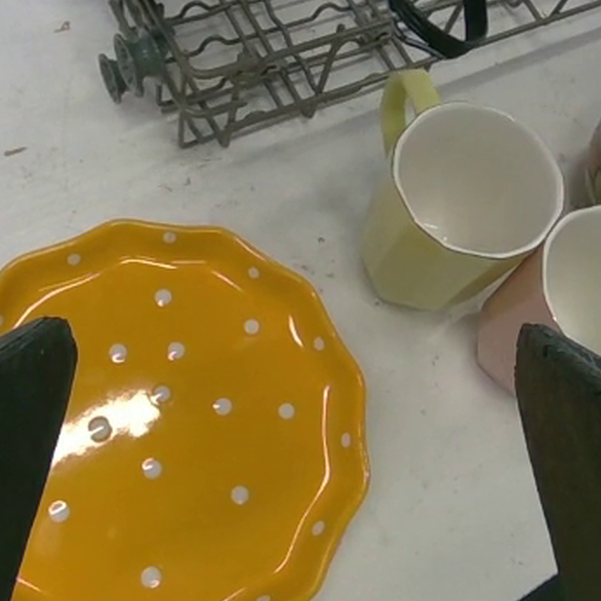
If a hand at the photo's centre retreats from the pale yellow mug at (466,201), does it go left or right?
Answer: left
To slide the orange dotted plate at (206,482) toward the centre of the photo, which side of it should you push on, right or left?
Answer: left
